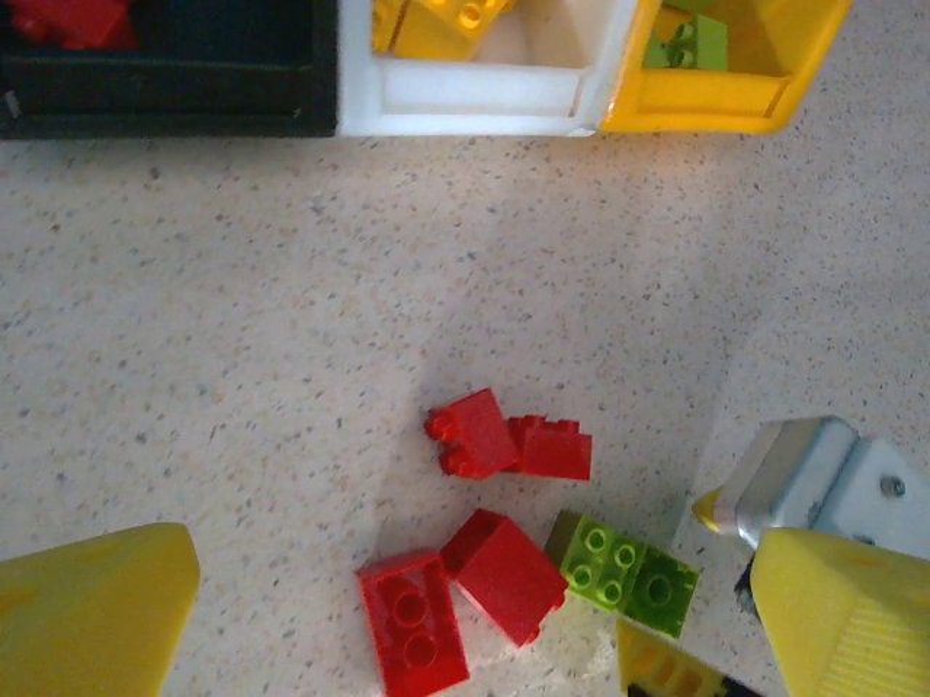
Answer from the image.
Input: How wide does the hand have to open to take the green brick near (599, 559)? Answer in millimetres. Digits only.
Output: 40
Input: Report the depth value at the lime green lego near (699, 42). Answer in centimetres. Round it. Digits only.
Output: 29
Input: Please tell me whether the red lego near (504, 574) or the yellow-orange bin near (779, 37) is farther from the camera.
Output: yellow-orange bin
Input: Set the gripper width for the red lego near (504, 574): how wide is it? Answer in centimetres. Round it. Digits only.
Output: 3
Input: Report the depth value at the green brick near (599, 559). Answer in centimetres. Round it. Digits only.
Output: 24
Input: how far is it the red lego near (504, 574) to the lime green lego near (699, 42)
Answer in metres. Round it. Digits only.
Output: 0.27
